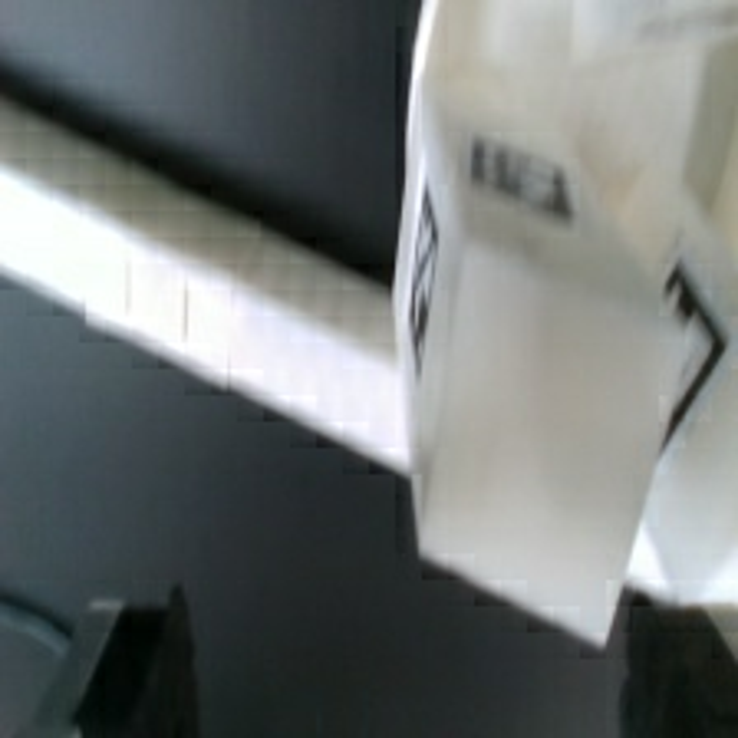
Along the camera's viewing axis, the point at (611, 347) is three inches out.
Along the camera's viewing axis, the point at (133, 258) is seven inches out.
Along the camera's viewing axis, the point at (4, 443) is nine inches out.
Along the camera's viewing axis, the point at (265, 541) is nine inches out.
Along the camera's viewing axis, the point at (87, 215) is seven inches out.
